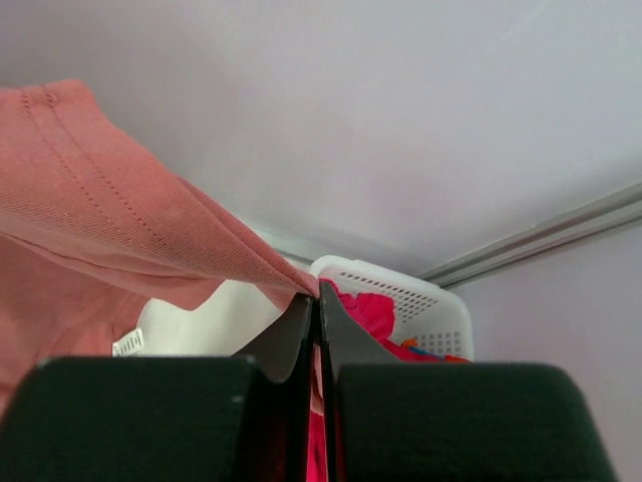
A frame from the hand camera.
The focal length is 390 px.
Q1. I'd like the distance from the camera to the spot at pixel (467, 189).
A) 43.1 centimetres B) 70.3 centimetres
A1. A

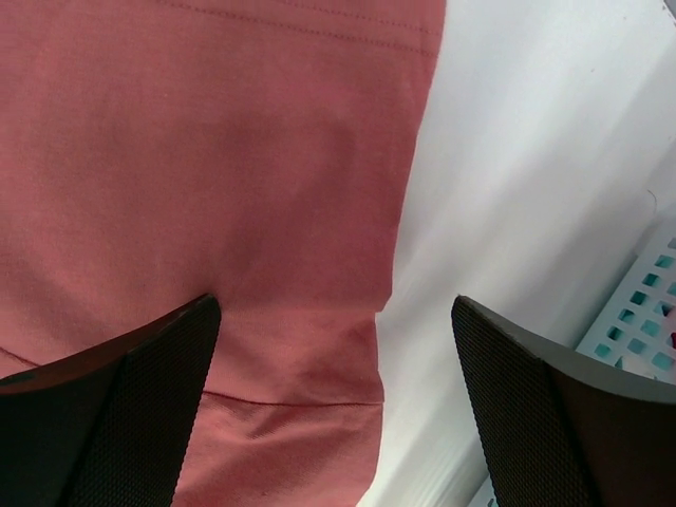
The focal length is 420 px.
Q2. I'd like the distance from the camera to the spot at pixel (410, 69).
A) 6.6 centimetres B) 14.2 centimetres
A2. B

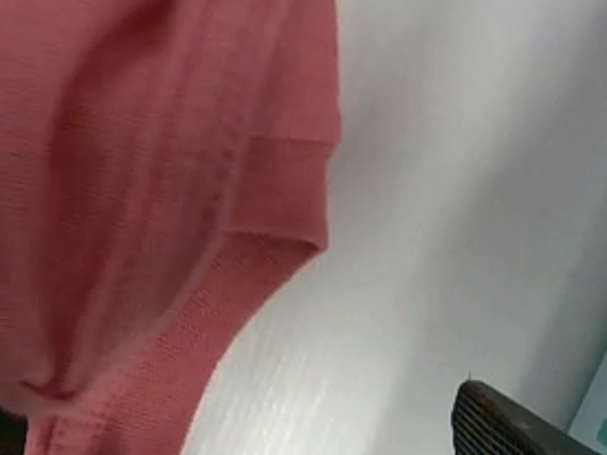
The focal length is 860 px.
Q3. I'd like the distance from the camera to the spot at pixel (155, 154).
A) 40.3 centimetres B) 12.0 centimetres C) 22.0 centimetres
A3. B

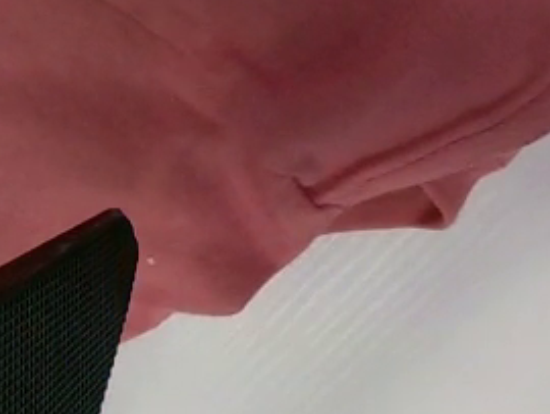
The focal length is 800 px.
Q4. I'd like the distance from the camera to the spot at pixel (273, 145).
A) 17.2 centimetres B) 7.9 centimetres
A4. A

